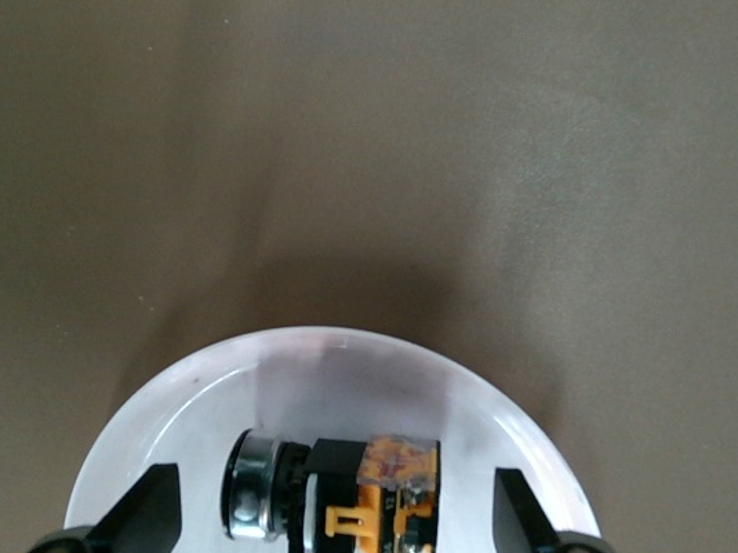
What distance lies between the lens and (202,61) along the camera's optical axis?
0.183 m

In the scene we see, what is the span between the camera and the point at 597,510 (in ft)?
0.603

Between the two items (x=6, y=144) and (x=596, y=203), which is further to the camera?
(x=6, y=144)

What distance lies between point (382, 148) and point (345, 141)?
0.042 feet

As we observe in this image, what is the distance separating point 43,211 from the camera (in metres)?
0.195

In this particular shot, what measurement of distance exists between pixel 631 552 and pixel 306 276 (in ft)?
0.492

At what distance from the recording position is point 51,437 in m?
0.204

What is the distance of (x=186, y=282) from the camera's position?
0.630 ft

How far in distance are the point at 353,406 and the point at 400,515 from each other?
0.039m

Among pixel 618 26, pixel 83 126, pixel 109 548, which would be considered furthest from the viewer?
pixel 83 126

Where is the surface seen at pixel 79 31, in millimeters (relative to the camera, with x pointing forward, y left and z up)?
(187, 101, 85)

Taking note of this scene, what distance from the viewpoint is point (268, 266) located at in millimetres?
188

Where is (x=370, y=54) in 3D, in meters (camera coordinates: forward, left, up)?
(0.177, 0.000, 0.073)

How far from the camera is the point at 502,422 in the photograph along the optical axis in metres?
0.172

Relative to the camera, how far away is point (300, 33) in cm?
17.9

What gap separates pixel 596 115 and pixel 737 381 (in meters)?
0.100

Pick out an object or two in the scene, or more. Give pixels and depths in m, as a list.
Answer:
- orange switch (366, 499): 0.156 m

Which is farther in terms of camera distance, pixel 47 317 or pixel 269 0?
pixel 47 317
